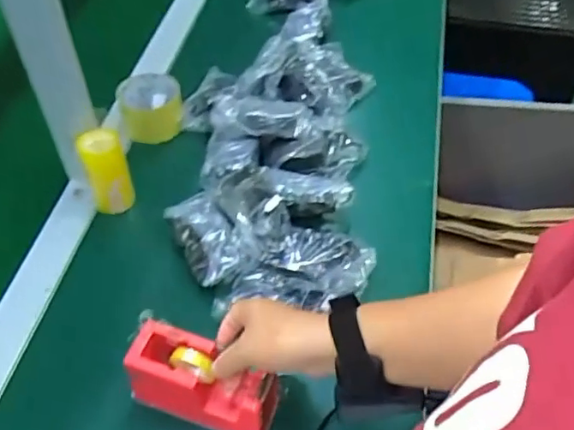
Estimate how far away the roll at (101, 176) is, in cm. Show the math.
Endpoints: (92, 129), (122, 212)
Actual size ≈ 10.5 cm
Apparent size = √((122 − 92)² + (212 − 129)²) = 88 px
Focal length ≈ 580 px
Distance = focal length × actual size ÷ apparent size = 580 × 10.5 ÷ 88 = 69.2 cm
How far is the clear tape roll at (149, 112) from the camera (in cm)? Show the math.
Endpoints: (150, 72), (150, 144)
Actual size ≈ 10.0 cm
Apparent size = 144 − 72 = 72 px
Distance = focal length × actual size ÷ apparent size = 580 × 10.0 ÷ 72 = 80.6 cm
